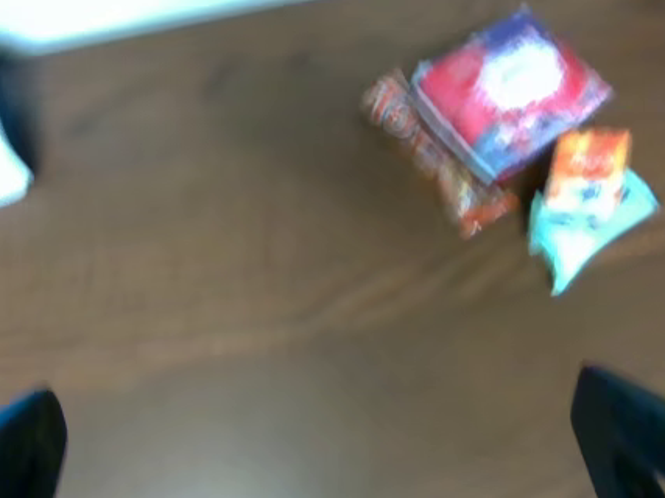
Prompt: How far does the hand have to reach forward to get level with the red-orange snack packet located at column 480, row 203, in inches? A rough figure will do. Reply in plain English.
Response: Along where the gripper points, the separation between its tips and the red-orange snack packet located at column 480, row 203 is 14 in.

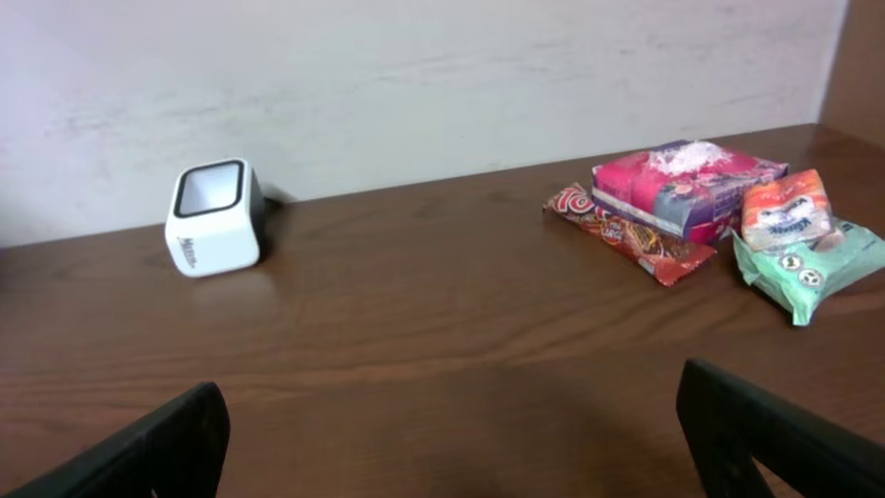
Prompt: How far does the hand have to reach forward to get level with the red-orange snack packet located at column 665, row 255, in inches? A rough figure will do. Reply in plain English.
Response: Along where the gripper points, the separation between its tips and the red-orange snack packet located at column 665, row 255 is 10 in.

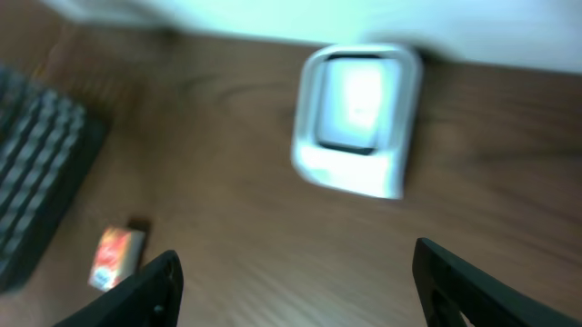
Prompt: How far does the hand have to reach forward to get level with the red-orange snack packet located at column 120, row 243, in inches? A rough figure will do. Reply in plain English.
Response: Along where the gripper points, the separation between its tips and the red-orange snack packet located at column 120, row 243 is 9 in.

